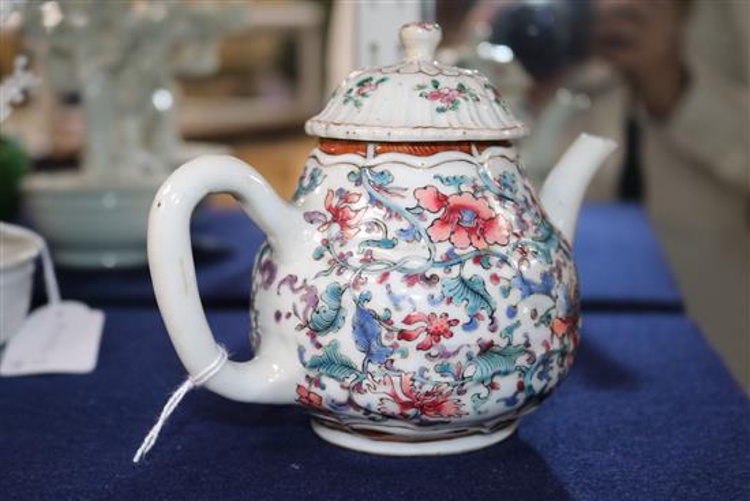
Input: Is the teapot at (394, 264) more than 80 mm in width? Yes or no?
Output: Yes.
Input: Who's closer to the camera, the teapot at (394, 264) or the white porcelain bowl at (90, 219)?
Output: The teapot sits closer.
